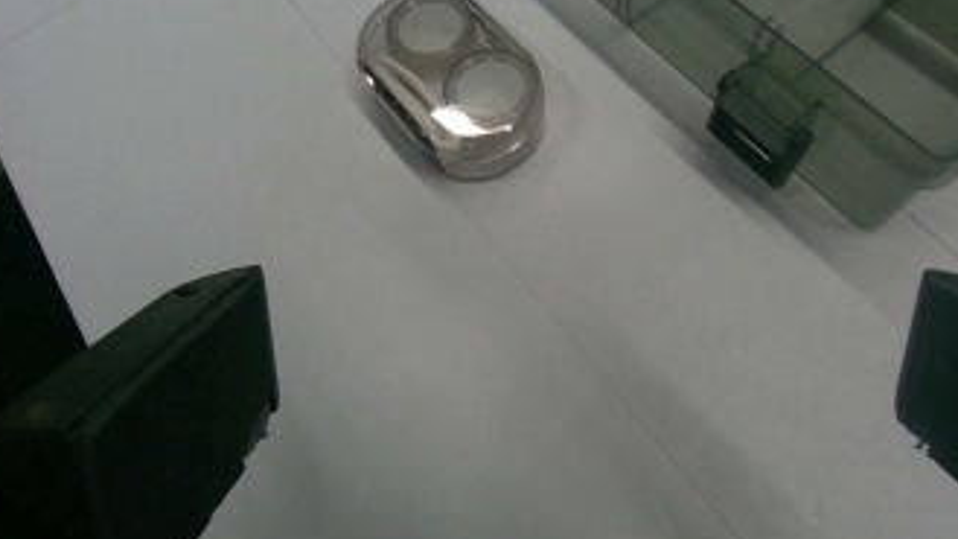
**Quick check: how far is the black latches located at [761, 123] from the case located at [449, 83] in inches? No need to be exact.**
around 3 inches

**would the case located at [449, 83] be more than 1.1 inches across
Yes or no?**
yes

